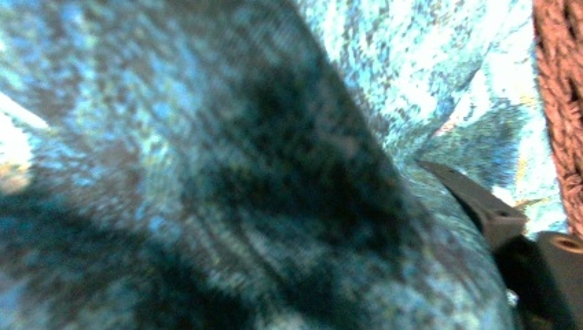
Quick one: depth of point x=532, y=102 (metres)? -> The depth is 0.093 metres.
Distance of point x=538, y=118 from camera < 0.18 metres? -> Yes.
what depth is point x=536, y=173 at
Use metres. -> About 0.093 metres.
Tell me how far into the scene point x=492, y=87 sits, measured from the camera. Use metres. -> Maybe 0.091 metres.
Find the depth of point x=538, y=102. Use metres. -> That's 0.095 metres.
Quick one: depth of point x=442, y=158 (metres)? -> 0.096 metres.
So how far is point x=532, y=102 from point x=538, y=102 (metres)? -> About 0.003 metres, straight-line.
